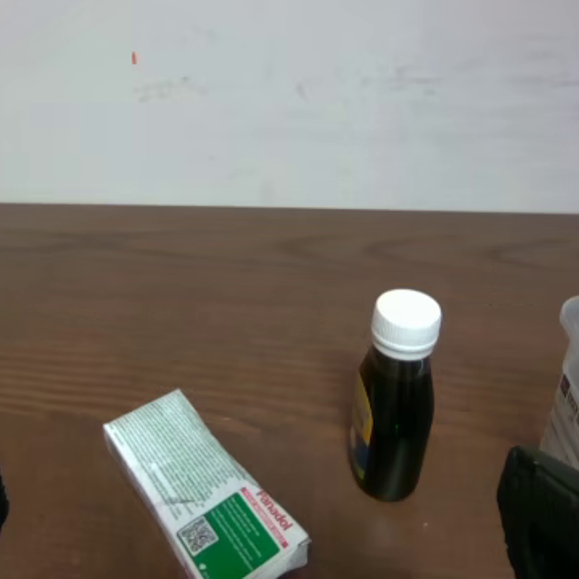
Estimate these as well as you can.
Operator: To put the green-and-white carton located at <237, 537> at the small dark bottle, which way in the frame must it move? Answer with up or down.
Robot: Up
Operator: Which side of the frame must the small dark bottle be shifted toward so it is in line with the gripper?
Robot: Left
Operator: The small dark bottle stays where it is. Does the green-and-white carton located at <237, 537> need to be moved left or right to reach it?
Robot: Right
